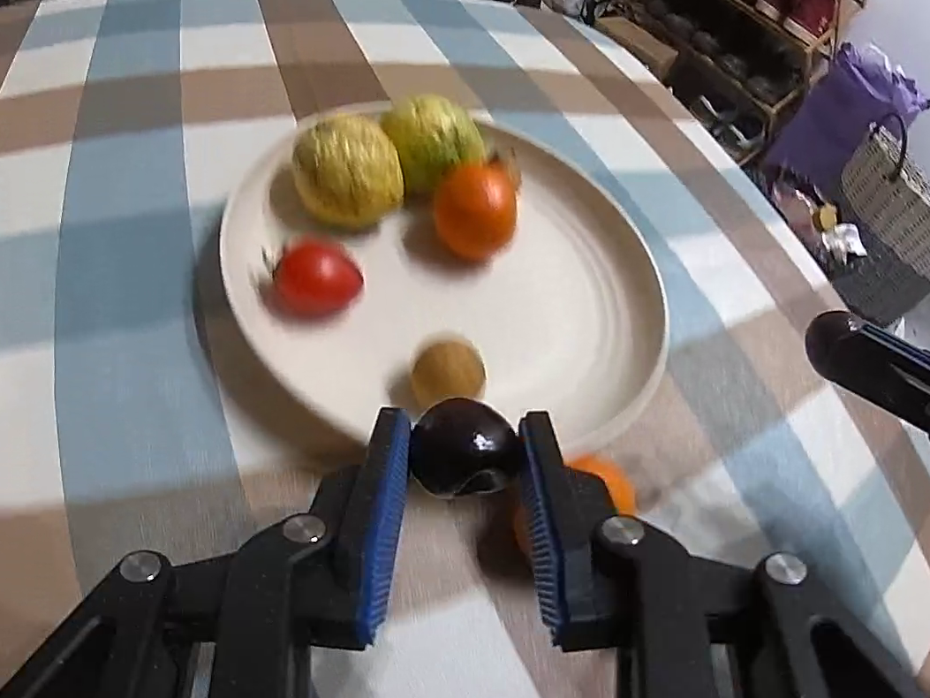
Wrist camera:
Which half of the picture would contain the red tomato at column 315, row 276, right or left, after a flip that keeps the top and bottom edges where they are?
right

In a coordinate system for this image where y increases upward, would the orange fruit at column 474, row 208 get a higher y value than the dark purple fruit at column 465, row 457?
yes

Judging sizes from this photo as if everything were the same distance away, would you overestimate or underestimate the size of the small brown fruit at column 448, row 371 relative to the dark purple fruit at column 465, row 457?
underestimate

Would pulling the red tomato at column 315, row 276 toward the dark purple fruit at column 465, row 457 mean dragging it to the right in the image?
yes

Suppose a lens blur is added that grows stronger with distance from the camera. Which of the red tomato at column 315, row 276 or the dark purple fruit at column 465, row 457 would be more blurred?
the red tomato

